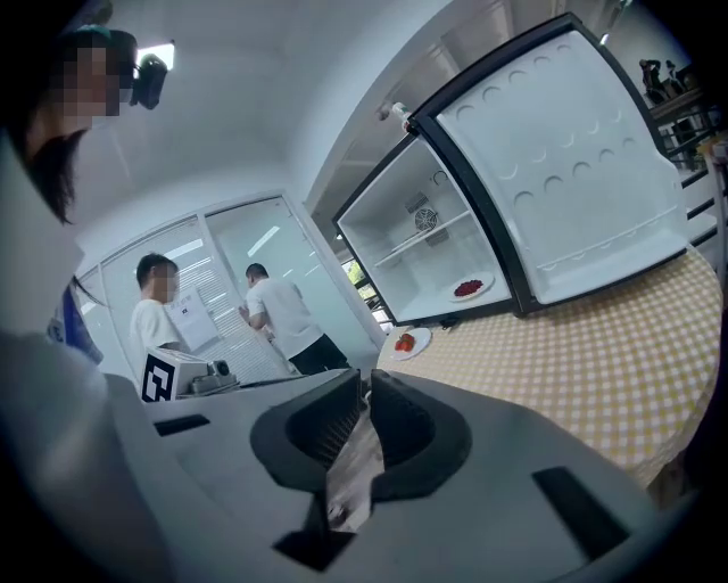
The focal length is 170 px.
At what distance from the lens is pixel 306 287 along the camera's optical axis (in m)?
1.725

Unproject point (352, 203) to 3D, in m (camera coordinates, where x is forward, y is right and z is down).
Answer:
(0.501, -0.042, -0.259)

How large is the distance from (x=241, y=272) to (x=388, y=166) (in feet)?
5.140

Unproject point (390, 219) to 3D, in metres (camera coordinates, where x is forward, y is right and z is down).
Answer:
(0.670, 0.103, -0.276)

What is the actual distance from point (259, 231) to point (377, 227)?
58.80 inches

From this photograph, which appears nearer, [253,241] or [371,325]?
[253,241]

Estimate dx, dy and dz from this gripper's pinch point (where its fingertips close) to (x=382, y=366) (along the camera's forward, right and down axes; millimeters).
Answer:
(411, 62, 198)

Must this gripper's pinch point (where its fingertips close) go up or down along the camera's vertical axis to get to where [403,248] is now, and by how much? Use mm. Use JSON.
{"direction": "up", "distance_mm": 169}

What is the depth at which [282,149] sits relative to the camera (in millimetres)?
1792

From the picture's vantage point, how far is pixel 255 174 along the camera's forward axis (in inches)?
63.28

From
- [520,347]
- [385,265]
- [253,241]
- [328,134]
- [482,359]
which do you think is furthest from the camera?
[253,241]

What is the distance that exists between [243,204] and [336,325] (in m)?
1.636

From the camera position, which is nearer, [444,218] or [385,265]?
[444,218]

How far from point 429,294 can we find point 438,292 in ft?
0.152

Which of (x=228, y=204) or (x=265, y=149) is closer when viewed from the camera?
(x=228, y=204)

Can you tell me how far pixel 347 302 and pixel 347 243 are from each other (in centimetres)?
139.2

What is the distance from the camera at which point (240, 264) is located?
1389mm

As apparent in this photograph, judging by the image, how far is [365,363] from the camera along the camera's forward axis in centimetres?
184.5

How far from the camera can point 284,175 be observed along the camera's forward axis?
1.840m

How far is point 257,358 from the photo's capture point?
1218 mm

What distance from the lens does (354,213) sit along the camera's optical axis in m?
0.552

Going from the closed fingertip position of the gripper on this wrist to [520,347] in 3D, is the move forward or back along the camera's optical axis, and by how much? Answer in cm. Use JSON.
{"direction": "forward", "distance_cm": 15.0}

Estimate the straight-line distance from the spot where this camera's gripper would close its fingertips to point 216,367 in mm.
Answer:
188

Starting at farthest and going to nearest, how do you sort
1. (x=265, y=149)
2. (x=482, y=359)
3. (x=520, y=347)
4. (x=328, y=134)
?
(x=265, y=149), (x=328, y=134), (x=482, y=359), (x=520, y=347)

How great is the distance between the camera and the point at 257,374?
1178 mm

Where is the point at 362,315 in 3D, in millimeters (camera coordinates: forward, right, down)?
(1928, -36, 328)

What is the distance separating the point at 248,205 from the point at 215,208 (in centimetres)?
35.9
